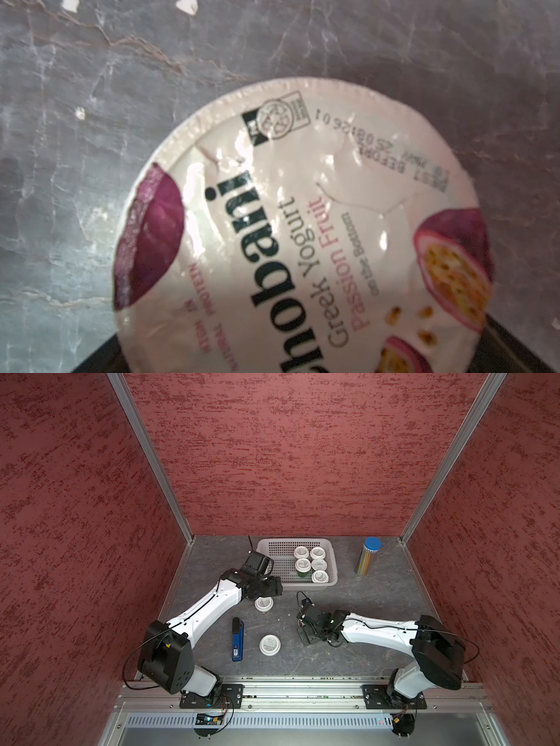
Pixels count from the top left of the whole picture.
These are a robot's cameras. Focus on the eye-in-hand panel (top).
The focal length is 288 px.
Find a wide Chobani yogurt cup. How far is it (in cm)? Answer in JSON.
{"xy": [301, 232], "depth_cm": 6.8}
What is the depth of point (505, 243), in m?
0.135
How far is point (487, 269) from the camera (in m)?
0.072
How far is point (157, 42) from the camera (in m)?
0.124
